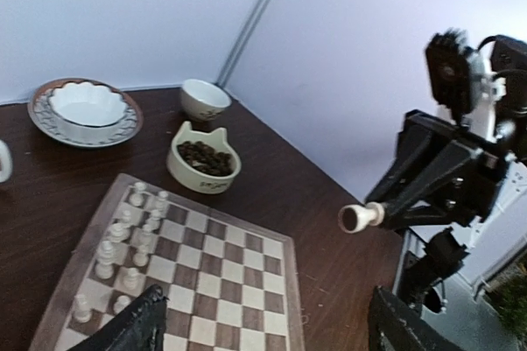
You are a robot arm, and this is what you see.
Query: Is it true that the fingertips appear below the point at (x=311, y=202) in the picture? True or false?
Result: True
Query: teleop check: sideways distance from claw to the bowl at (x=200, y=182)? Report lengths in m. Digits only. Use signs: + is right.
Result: -0.110
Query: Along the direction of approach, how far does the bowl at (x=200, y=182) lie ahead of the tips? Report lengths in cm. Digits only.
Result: 34.0
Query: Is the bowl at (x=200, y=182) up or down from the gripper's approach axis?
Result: down
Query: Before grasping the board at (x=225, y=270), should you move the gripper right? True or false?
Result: False
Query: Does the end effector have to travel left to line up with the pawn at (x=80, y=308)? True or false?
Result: True
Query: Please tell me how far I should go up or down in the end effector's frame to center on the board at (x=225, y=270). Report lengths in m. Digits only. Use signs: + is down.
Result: 0.194
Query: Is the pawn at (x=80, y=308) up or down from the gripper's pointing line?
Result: down
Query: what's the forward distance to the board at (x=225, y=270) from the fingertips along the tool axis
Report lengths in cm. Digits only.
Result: 19.4
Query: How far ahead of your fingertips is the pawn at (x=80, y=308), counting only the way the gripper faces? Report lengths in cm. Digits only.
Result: 6.4
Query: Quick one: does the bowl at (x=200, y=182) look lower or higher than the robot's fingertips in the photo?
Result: Higher
